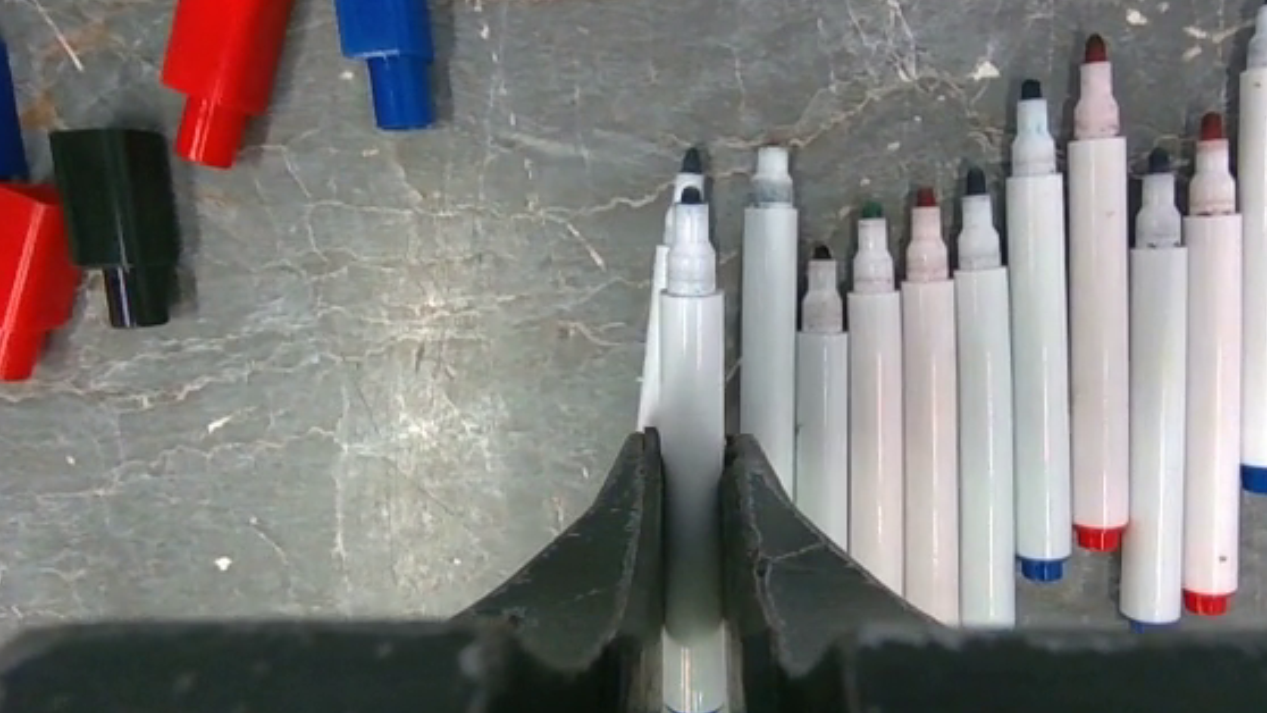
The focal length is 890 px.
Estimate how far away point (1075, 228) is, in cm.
14.8
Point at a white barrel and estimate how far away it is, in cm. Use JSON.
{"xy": [927, 303], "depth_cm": 14.9}
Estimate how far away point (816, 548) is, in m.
0.096
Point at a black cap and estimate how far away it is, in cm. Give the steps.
Position in the image: (114, 189)
Edges: (107, 128), (133, 326)
Size in pixels = sqrt((133 - 107)^2 + (326 - 128)^2) = 200 px
True size: about 3.3 cm
Depth = focal length * true size / size in pixels = 890 * 3.3 / 200 = 14.7 cm
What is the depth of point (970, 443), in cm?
15.2
